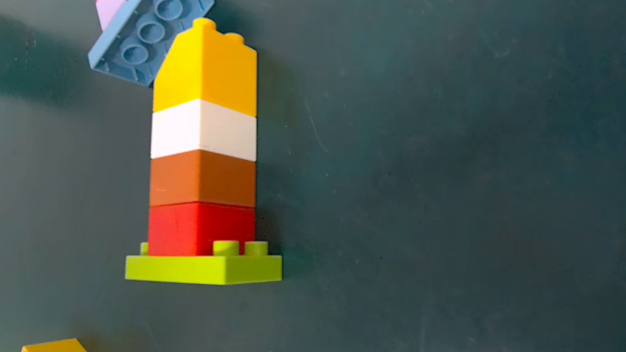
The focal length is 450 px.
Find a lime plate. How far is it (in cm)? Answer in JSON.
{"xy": [202, 269], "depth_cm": 17.1}
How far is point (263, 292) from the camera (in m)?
0.20
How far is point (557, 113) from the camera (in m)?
0.14
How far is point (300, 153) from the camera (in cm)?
19.0
